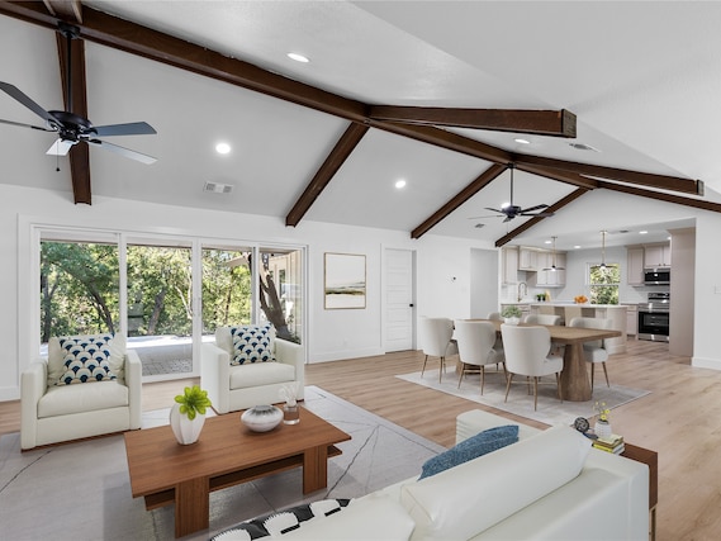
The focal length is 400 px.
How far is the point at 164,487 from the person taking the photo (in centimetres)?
186

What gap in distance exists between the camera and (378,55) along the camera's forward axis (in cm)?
267

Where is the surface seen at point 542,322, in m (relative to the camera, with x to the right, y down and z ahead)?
(2.62, 0.75, 5.74)

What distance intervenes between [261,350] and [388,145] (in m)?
2.92

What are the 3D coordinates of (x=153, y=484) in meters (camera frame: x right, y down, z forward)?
(-0.99, 1.02, 1.87)

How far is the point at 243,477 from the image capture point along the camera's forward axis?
219 centimetres

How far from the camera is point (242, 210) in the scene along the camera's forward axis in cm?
572

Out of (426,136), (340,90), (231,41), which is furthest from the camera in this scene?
(426,136)

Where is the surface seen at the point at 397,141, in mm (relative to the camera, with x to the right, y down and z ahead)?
(457, -1620, 4972)

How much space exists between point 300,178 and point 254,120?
122cm

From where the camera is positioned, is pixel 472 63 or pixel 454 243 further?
pixel 454 243

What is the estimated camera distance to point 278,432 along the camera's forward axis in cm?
254

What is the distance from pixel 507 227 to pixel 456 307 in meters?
2.05

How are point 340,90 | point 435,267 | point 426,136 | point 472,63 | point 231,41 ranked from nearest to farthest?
1. point 472,63
2. point 231,41
3. point 340,90
4. point 426,136
5. point 435,267

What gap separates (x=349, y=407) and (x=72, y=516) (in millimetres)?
2431

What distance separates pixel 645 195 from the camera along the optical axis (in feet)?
21.4

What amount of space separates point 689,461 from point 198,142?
516 cm

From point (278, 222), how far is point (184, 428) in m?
4.15

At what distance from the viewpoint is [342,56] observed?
2.80 metres

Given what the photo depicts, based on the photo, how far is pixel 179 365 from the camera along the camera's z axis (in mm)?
5408

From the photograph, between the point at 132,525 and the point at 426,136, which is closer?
the point at 132,525

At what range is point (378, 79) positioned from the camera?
125 inches
